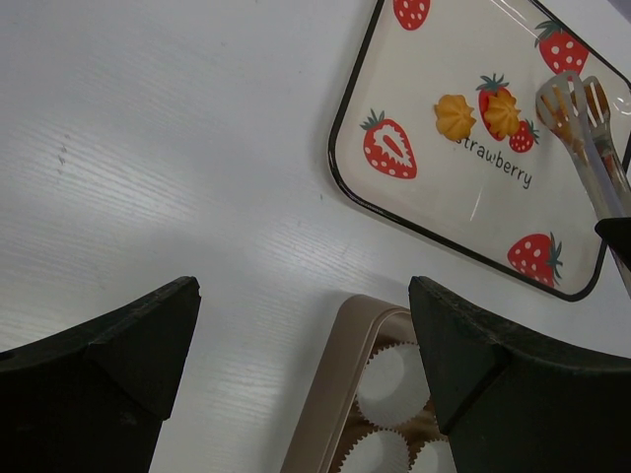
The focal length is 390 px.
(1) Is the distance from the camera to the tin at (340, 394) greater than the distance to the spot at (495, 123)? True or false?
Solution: false
